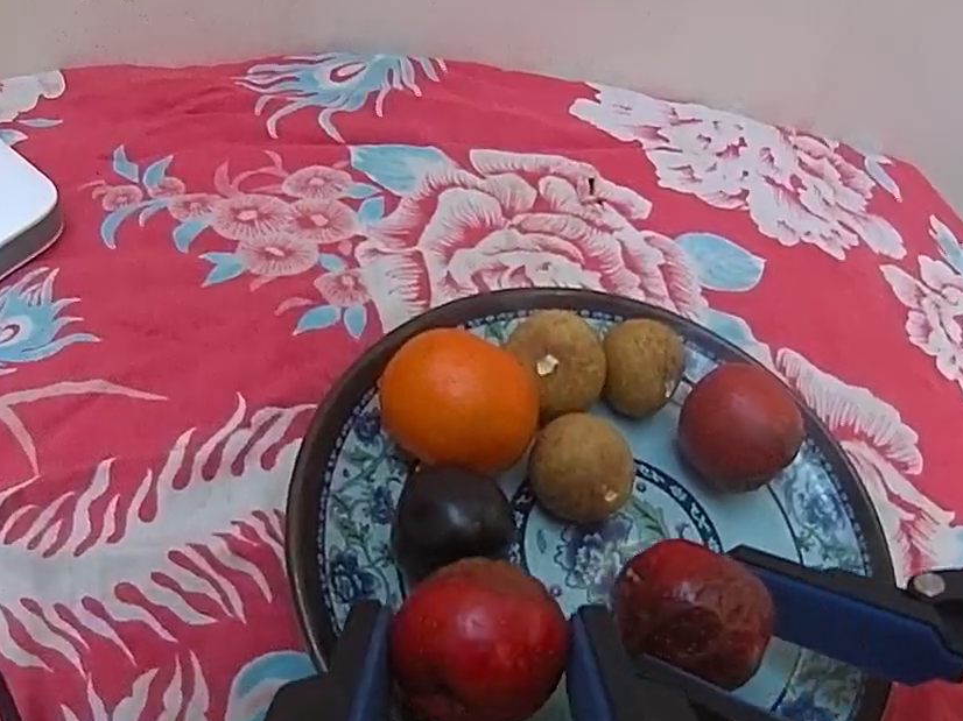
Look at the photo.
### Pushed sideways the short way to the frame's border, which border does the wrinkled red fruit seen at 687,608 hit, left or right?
right

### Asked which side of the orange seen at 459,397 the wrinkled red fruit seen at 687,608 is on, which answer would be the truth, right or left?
right

